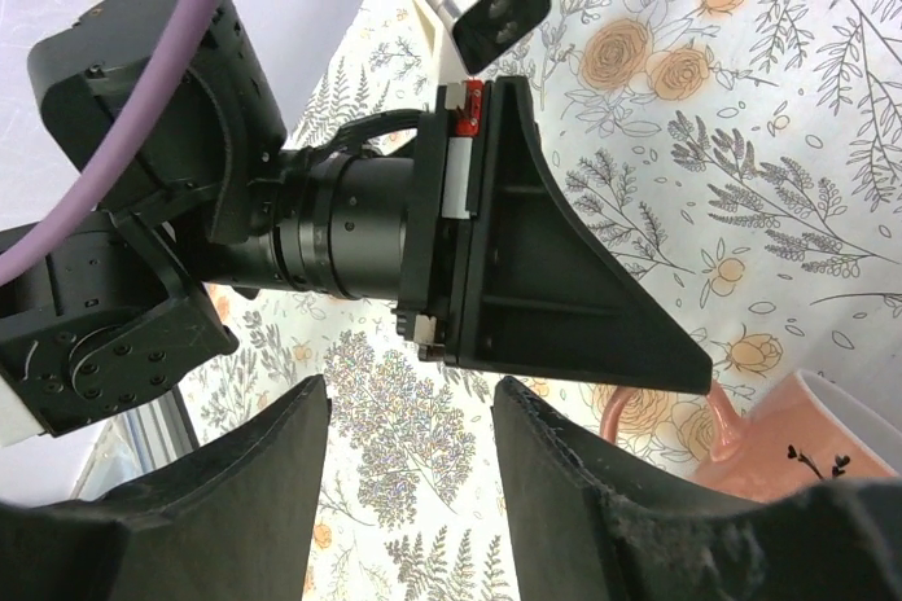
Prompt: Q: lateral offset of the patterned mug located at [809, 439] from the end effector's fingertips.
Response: right 131 mm

